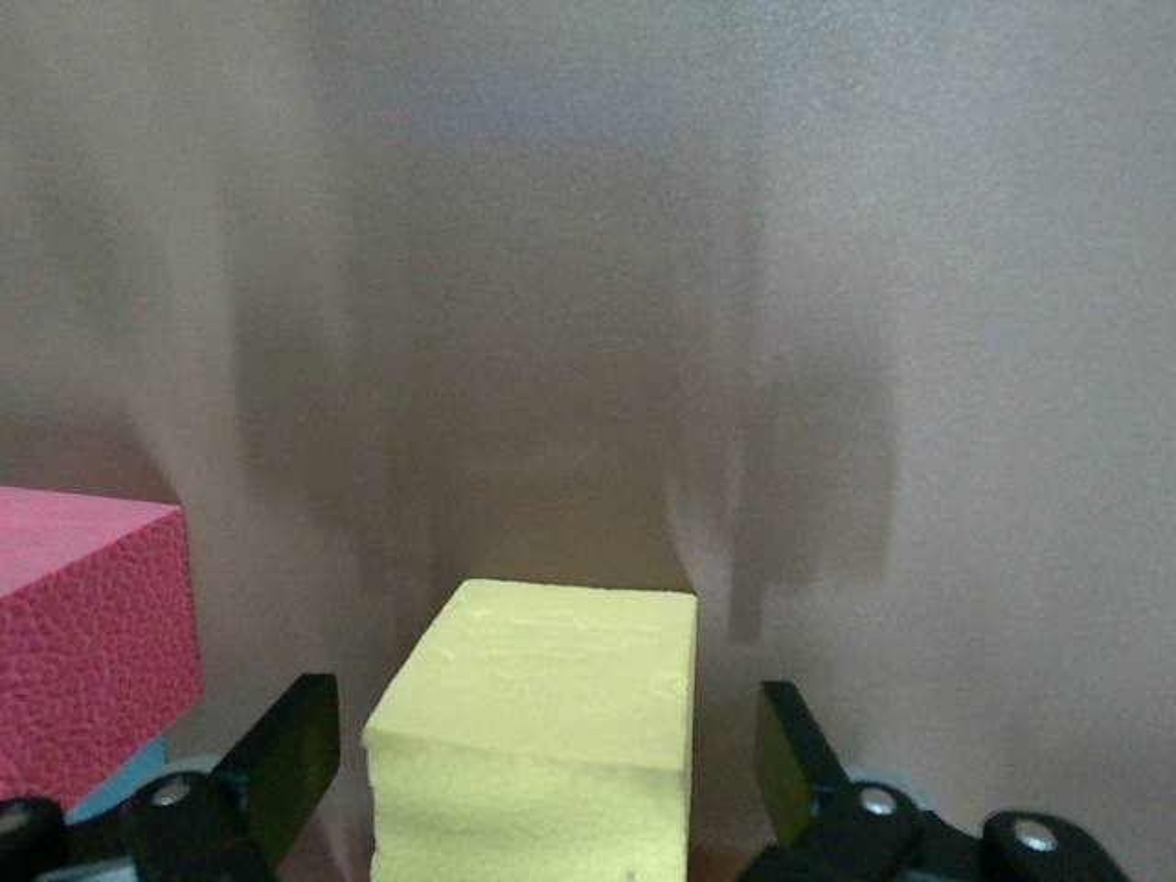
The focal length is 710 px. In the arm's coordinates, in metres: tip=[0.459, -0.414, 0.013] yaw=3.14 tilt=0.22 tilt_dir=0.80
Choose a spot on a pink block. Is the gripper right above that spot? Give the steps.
Pink block: at (100, 660)
Going straight down, the gripper lands at: (549, 718)
Offset right in the picture ≈ -0.106 m
Offset up in the picture ≈ 0.014 m
Picture right, in the arm's axes = (cos(yaw), sin(yaw)) = (cos(3.14), sin(3.14)) = (-1.000, 0.002)
Picture up, in the arm's axes = (-sin(yaw), cos(yaw)) = (-0.002, -1.000)
Move = offset right × picture right + offset up × picture up = -0.106 × (-1.000, 0.002) + 0.014 × (-0.002, -1.000) = (0.106, -0.014) m
Target = tip + move = (0.459, -0.414) + (0.106, -0.014) = (0.565, -0.428) m
Distance to move = √(0.106² + (-0.014)²) = 0.107 m
Lined up (within 0.02 m)? 0.107 ≥ 0.02, so no
